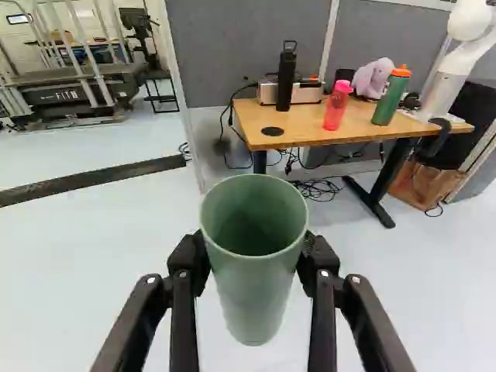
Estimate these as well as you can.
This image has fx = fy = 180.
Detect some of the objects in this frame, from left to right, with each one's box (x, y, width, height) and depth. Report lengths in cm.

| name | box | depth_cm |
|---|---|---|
| treadmill | [5, 63, 143, 62] | 221.7 |
| black bottle | [276, 40, 21, 72] | 78.6 |
| pink bottle | [323, 80, 30, 51] | 68.1 |
| purple plush toy | [352, 57, 42, 43] | 98.6 |
| green bottle | [371, 64, 41, 62] | 67.5 |
| cardboard box | [388, 160, 78, 52] | 133.5 |

